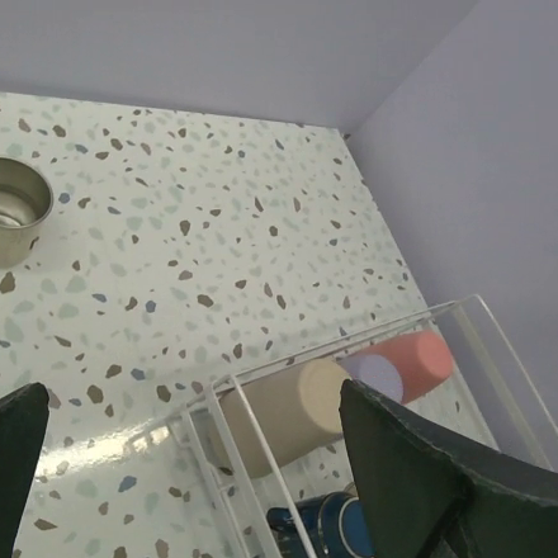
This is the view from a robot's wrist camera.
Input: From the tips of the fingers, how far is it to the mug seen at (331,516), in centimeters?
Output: 31.4
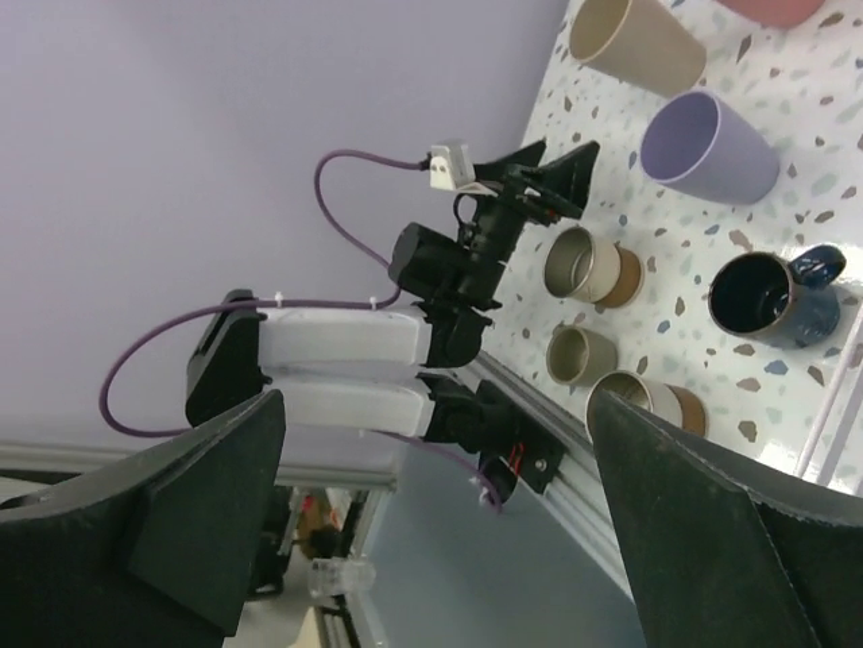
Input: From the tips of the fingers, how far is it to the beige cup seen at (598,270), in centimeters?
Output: 42.4
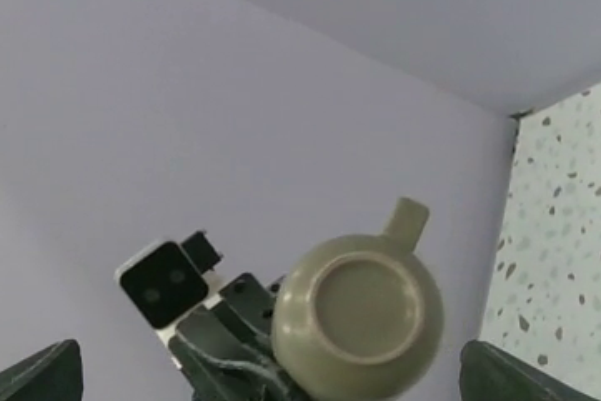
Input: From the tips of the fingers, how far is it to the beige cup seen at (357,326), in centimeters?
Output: 7.9
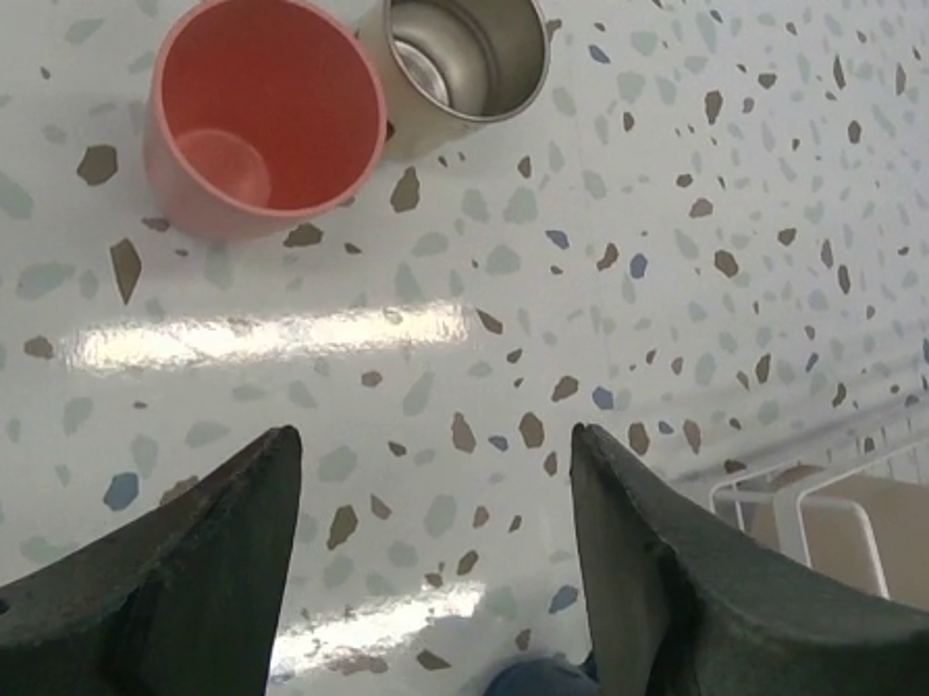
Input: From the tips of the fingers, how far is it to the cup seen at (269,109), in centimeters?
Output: 23.0
